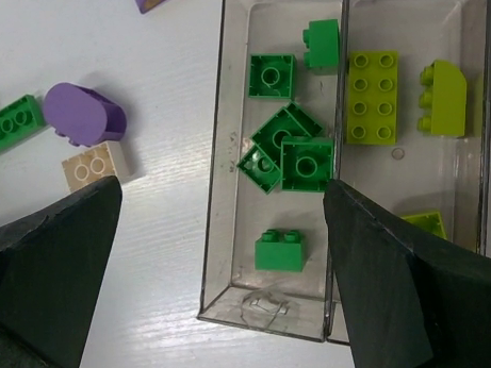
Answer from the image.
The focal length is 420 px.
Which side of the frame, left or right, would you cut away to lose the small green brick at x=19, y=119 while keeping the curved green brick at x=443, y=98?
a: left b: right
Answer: a
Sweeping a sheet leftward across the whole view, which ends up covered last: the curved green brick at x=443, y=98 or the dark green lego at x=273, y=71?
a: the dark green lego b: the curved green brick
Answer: a
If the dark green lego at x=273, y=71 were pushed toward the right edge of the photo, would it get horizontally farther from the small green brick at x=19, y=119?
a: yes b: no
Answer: a
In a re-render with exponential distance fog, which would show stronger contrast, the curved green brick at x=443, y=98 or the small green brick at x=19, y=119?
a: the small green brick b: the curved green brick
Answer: b
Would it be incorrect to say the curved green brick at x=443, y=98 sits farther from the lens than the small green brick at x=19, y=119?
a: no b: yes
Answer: b
